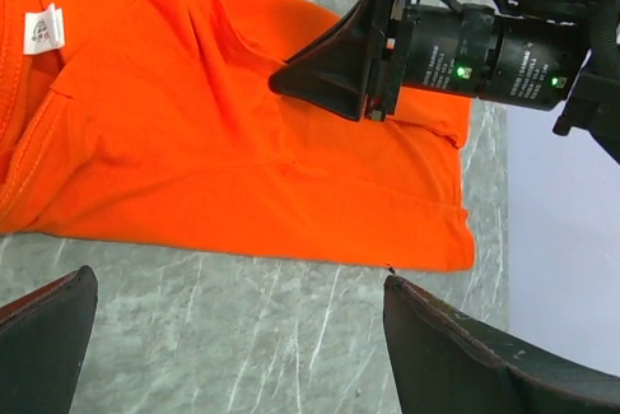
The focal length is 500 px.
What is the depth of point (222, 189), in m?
0.378
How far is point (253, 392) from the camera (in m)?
0.401
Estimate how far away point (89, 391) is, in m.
0.305
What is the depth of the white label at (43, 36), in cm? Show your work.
Real span ≈ 2.2 cm
Edge pixels: (43, 12), (43, 51)
Span in pixels = 51 − 12 = 39 px
Distance = focal length × real span ÷ span in pixels = 500 × 2.2 ÷ 39 = 28.2 cm
